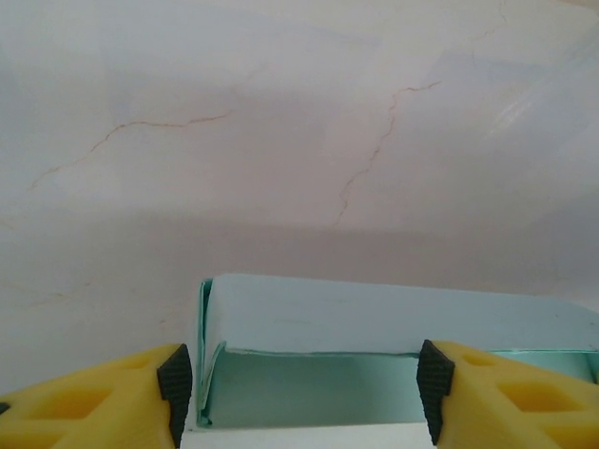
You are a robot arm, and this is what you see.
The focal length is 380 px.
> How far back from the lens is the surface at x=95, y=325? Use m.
Around 0.185m.
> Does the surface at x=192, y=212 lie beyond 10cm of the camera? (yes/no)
Yes.
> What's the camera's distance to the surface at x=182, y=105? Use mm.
Around 261mm.
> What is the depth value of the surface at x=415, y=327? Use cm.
Around 11.0cm.
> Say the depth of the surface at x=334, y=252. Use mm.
Around 248mm.
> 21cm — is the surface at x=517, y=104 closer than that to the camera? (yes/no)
No.
